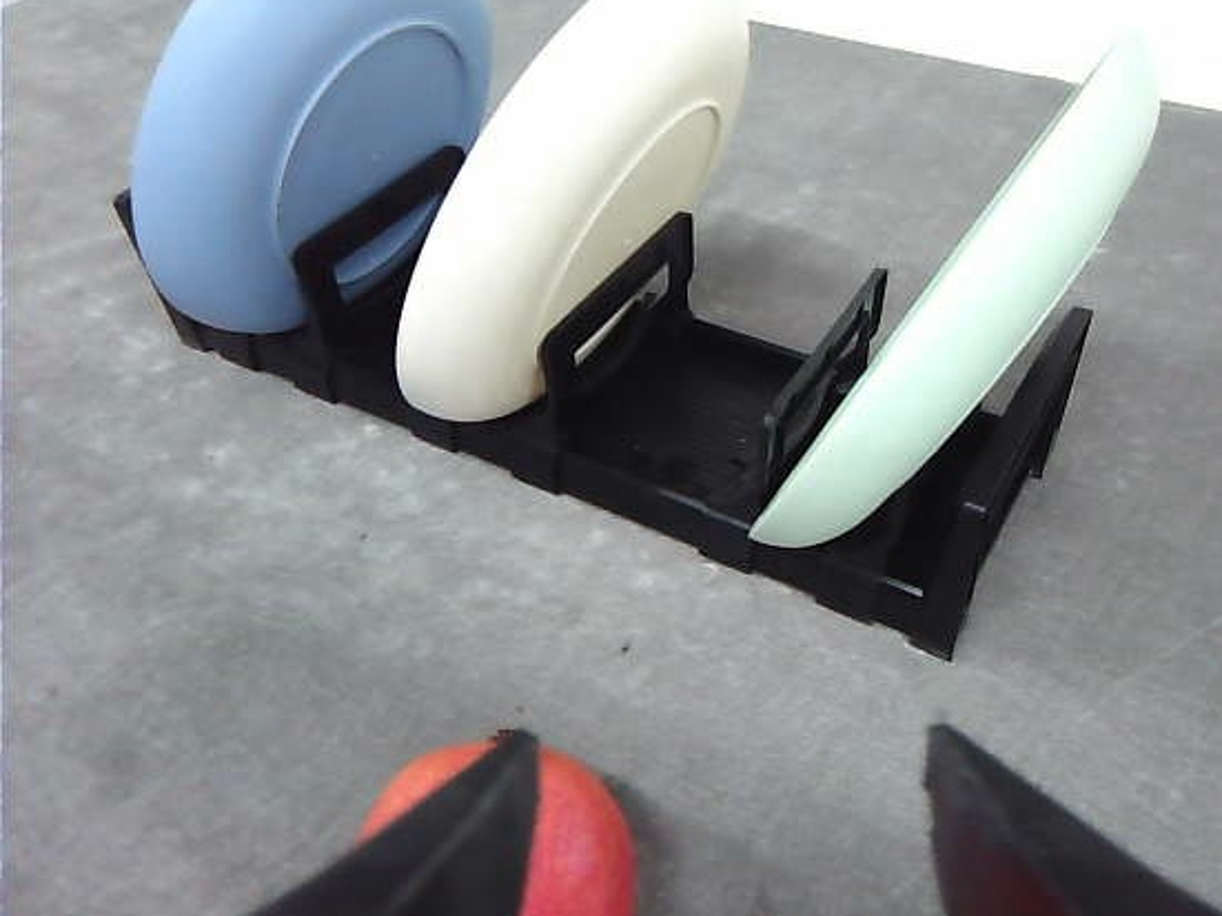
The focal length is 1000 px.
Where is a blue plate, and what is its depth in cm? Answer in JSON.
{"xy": [293, 100], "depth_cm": 36.3}
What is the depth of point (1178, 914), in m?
0.081
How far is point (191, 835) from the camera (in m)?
0.319
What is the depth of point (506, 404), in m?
0.383
